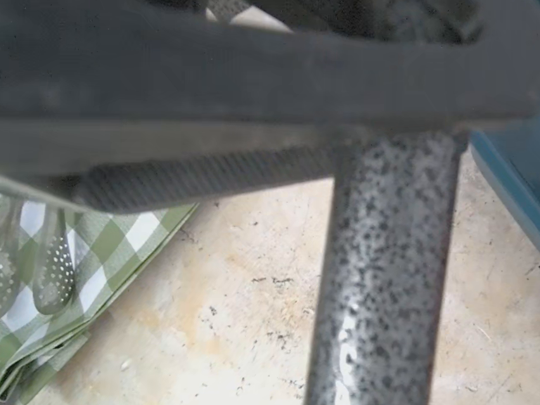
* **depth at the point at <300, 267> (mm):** 291
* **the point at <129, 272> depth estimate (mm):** 313
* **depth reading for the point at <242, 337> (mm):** 294
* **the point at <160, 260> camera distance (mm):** 337
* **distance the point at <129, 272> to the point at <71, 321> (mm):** 48
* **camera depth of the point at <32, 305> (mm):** 336
